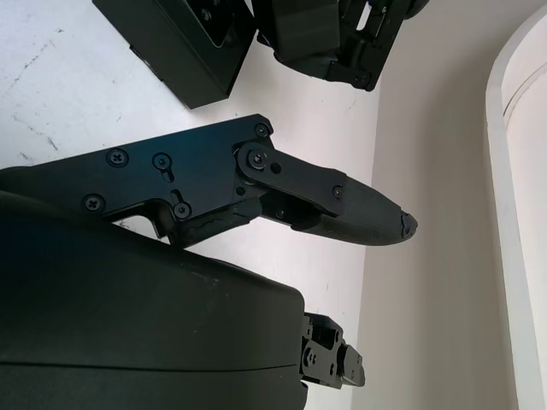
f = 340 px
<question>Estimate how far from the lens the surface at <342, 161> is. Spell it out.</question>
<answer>Sixty centimetres</answer>
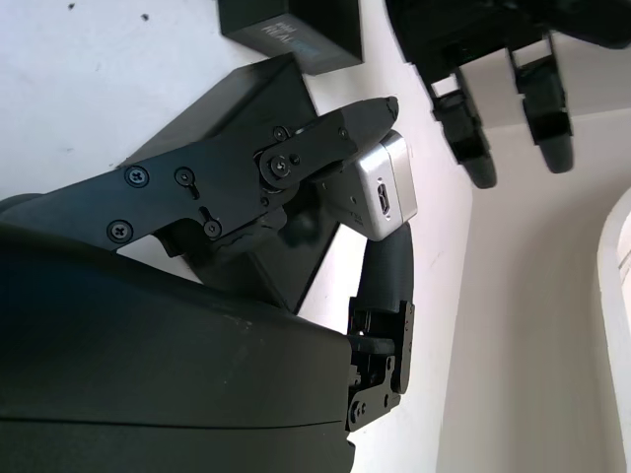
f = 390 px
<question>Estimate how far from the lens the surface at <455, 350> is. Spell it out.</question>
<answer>Seventy-three centimetres</answer>
